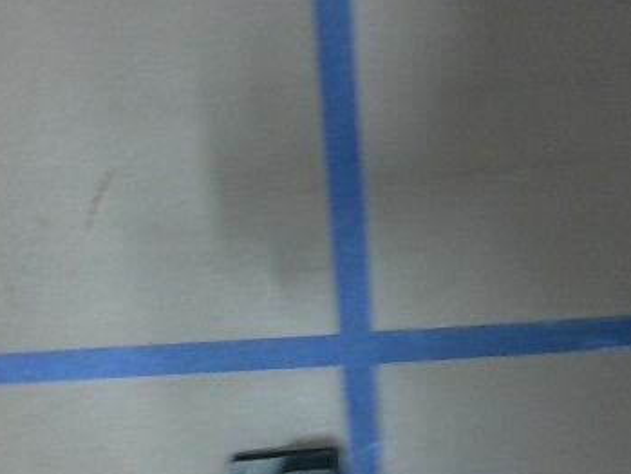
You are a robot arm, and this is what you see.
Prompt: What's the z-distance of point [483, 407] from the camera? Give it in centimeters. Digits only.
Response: 24.6

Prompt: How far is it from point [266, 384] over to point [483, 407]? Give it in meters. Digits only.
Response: 0.064

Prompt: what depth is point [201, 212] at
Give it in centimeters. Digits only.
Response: 23.6

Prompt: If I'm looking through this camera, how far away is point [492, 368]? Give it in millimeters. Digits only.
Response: 242

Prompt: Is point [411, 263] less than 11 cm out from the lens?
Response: no

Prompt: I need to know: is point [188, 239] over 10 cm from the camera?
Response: yes

